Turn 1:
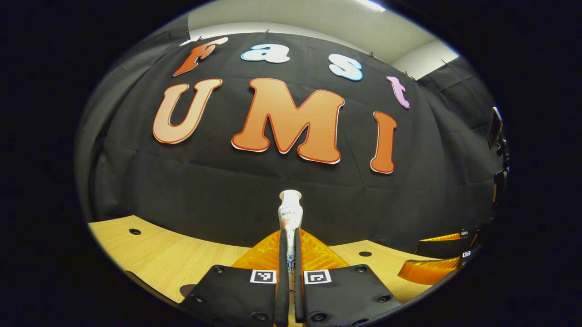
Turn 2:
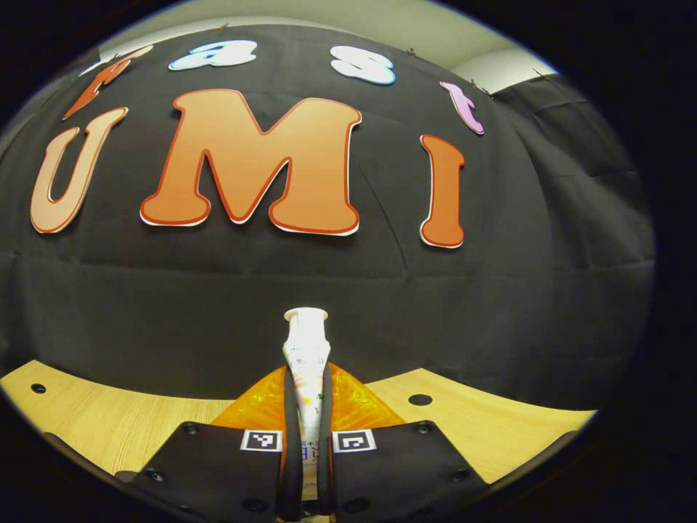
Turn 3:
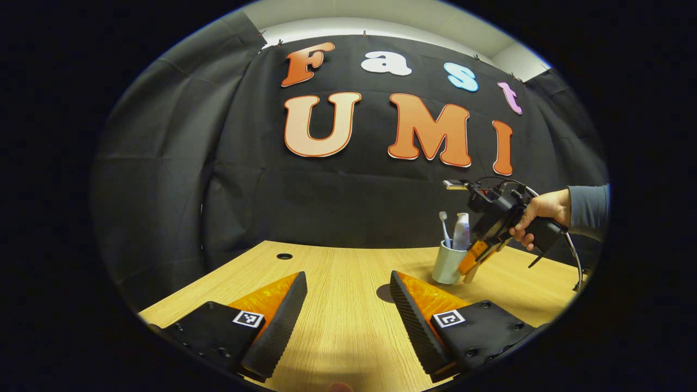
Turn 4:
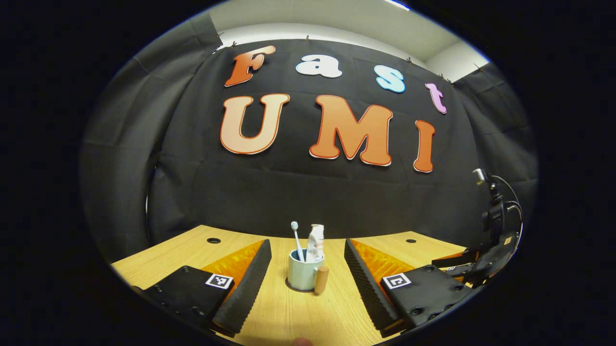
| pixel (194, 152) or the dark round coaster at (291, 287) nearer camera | dark round coaster at (291, 287) |
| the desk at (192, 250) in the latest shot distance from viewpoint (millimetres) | 314 |
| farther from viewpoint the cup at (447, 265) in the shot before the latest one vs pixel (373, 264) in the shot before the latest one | pixel (373, 264) in the shot before the latest one |
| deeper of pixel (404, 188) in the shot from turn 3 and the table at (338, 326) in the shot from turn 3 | pixel (404, 188) in the shot from turn 3 |
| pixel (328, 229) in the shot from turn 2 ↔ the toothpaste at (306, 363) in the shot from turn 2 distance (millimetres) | 284 |
